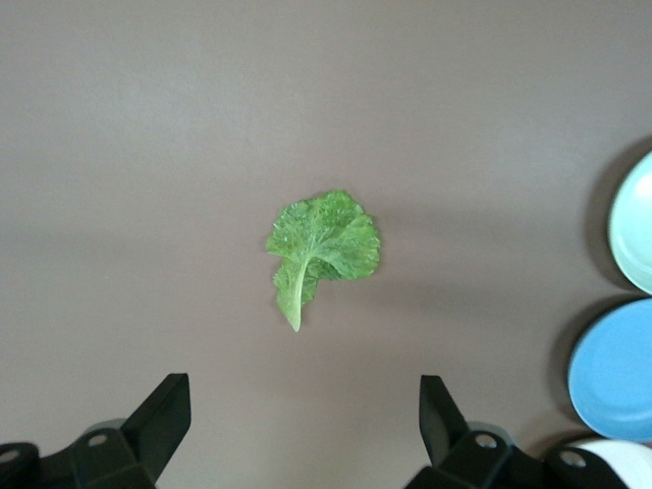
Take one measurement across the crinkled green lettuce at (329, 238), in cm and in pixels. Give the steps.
True size ≈ 13.8 cm
Edges: (274, 282), (364, 212)
Size in the image = √((364 - 274)² + (282 - 212)²) = 114 px
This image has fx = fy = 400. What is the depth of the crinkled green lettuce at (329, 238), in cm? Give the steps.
Depth = focal length · true size / size in the image = 400 · 13.8 / 114 = 48.4 cm
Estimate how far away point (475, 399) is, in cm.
52.9
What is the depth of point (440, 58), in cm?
43.7
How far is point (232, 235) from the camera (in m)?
0.48
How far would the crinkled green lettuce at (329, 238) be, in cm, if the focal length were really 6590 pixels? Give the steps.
Depth = focal length · true size / size in the image = 6590 · 13.8 / 114 = 797.7 cm
